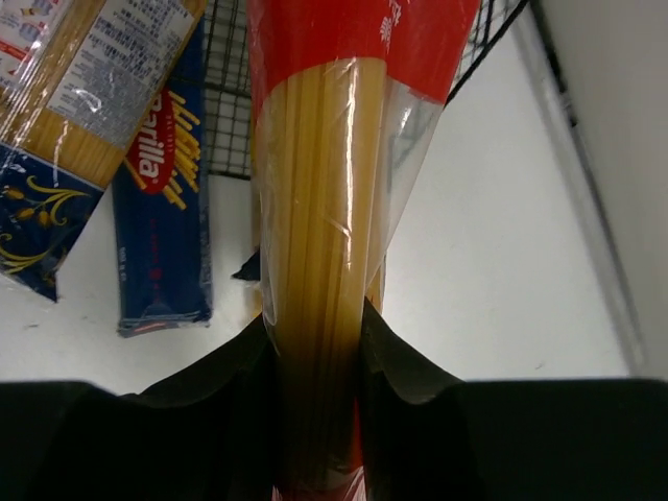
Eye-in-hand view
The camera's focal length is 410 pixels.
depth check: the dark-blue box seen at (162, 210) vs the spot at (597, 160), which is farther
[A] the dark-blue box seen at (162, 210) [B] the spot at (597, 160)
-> [B]
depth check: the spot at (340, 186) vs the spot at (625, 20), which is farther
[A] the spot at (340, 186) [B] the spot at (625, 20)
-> [B]
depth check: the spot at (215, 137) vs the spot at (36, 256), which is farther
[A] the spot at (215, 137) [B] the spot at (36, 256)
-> [A]
